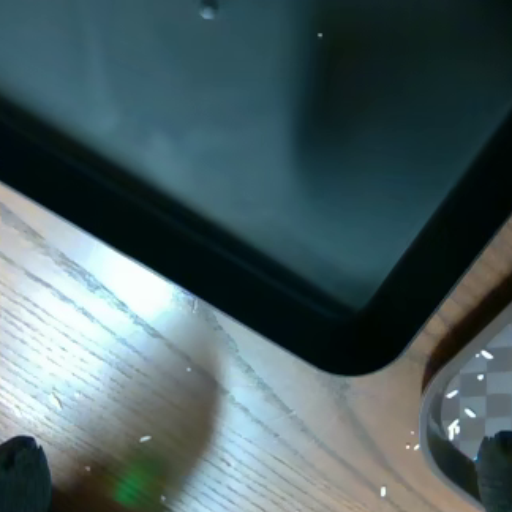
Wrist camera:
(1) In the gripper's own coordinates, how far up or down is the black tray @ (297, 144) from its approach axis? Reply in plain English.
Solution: The gripper's vertical error to the black tray @ (297, 144), expressed in its own frame, is 2.9 centimeters up.
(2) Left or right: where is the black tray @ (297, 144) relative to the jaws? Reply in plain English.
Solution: Horizontally, the black tray @ (297, 144) is offset from the gripper to the right.
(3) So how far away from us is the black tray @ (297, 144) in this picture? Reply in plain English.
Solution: From the lens, the black tray @ (297, 144) is about 21.6 centimeters away.
